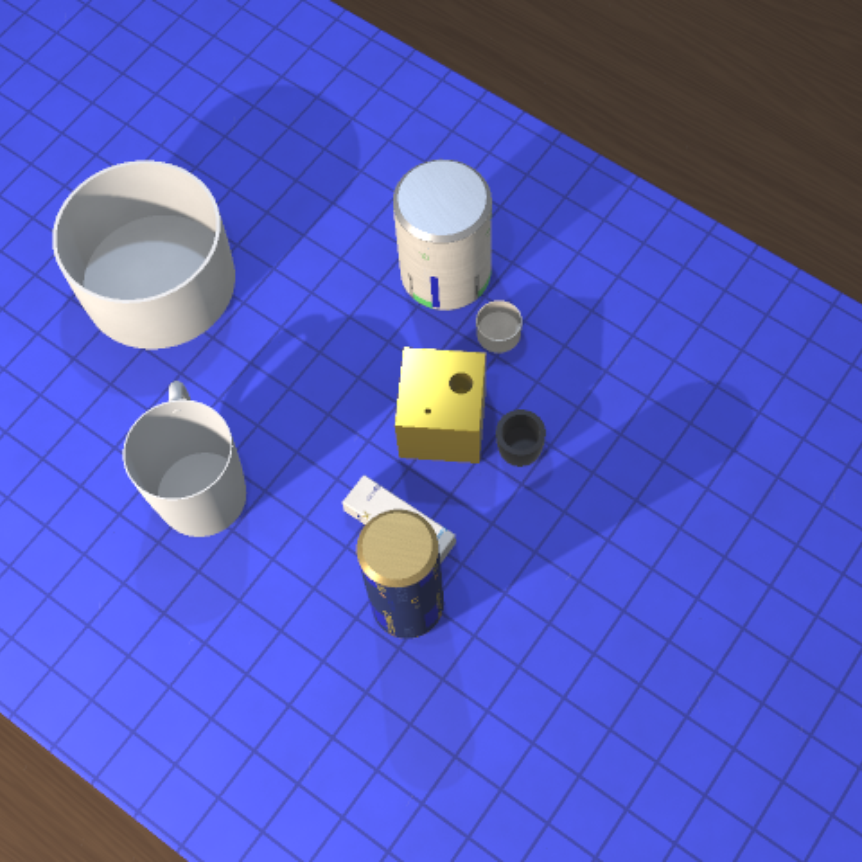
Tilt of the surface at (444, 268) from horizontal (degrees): 90 degrees
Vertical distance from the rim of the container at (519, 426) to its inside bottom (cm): 2.1 cm
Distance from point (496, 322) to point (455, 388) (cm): 8.5 cm
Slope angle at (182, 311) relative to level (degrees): 89 degrees
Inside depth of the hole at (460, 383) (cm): 2.9 cm
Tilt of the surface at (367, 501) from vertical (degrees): 90 degrees
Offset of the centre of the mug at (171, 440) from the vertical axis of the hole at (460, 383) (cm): 20.8 cm
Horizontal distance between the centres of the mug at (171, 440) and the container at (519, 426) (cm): 24.5 cm
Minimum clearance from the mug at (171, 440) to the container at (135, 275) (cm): 6.2 cm
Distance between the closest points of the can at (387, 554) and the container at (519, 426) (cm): 10.6 cm
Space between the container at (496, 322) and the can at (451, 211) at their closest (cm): 1.5 cm
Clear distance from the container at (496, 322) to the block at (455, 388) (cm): 3.1 cm
